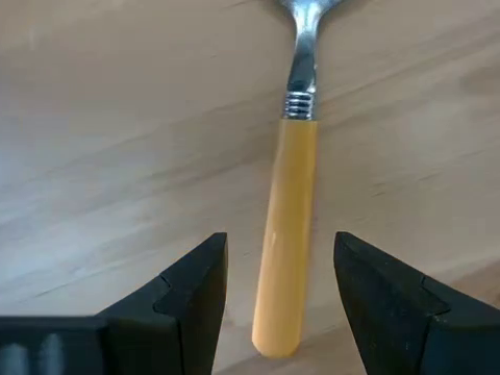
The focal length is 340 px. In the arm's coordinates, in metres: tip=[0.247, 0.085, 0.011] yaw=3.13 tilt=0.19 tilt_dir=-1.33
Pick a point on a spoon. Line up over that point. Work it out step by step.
Spoon: pixel (283, 275)
Going straight down, the gripper lands at: (283, 233)
Error right in the picture ≈ 0.000 m
Error up in the picture ≈ -0.016 m
Picture right, in the arm's axes = (cos(yaw), sin(yaw)) = (cos(3.13), sin(3.13)) = (-1.000, 0.012)
Picture up, in the arm's axes = (-sin(yaw), cos(yaw)) = (-0.012, -1.000)
Move = error right × picture right + error up × picture up = 0.000 × (-1.000, 0.012) + (-0.016) × (-0.012, -1.000) = (0.000, 0.016) m
Goal = tip + move = (0.247, 0.085) + (0.000, 0.016) = (0.247, 0.101) m
Distance to move = √(0.000² + 0.016²) = 0.016 m
Already lined up (within 0.02 m)? 0.016 < 0.02, so yes
